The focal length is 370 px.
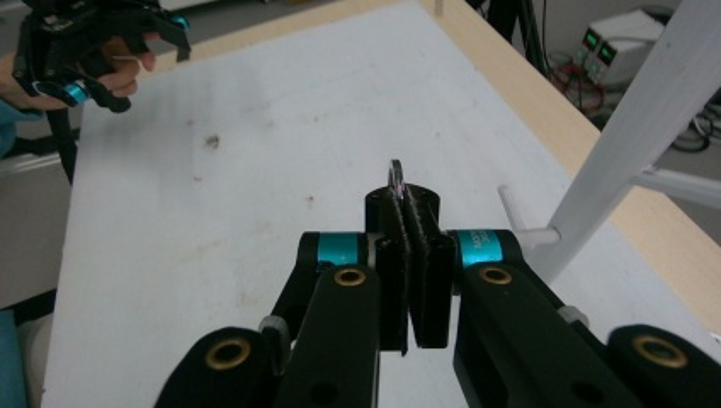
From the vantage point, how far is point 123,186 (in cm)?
41.8

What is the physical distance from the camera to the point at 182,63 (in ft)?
1.775

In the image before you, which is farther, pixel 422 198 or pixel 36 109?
pixel 36 109

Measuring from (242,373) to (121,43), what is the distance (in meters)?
0.427

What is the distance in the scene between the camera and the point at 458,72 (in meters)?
0.459

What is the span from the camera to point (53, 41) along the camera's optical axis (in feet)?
1.056

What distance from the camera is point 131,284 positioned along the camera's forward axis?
0.346 meters

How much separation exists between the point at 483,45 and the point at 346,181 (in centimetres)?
30.0

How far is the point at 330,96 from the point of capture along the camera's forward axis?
1.518 ft

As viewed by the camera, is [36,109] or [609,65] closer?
[36,109]

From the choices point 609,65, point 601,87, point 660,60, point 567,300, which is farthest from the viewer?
point 601,87

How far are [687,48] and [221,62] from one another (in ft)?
1.776

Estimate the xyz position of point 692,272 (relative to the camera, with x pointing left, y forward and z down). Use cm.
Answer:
(-28.0, 30.9, 5.8)

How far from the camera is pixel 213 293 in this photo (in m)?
0.332

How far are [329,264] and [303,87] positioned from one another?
1.402 feet

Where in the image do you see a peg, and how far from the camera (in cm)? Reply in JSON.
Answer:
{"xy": [527, 232], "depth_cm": 16.8}

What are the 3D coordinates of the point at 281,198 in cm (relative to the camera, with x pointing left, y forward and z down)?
(8.1, 38.2, -0.6)

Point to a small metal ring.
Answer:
[395, 172]

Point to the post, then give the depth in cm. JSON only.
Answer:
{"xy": [645, 119], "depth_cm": 11.6}

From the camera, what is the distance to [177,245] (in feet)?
1.196
